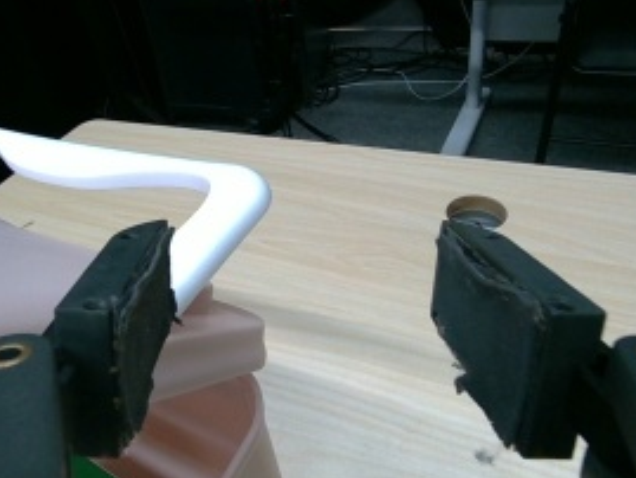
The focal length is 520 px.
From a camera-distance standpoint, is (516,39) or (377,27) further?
(377,27)

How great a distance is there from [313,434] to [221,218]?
8.30 inches

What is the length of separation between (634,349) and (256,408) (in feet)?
0.51

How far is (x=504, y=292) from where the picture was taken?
0.08 metres

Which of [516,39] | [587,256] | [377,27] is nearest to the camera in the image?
[587,256]

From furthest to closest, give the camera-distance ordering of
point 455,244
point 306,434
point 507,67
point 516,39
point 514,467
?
point 507,67 → point 516,39 → point 306,434 → point 514,467 → point 455,244

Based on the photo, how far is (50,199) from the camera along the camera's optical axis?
55.7cm

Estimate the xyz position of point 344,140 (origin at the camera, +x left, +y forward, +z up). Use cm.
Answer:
(-8.3, 174.0, 33.0)

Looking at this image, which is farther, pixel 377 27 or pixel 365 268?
pixel 377 27

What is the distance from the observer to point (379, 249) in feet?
1.45

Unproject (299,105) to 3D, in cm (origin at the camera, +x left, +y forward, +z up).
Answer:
(7.2, 184.6, 48.2)

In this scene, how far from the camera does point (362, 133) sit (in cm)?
175.8

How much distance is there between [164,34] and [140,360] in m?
1.77

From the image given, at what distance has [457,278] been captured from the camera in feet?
0.31

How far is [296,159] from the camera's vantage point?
1.843ft

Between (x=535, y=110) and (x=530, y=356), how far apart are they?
6.049 ft

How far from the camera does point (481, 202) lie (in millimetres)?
480

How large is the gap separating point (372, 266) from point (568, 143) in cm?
136.5

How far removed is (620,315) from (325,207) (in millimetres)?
246

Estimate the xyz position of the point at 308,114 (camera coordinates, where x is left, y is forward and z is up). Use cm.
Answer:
(3.9, 189.8, 46.0)

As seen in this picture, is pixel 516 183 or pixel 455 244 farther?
pixel 516 183

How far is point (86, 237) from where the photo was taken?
1.630 feet

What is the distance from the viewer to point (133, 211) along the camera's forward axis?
52.0 centimetres
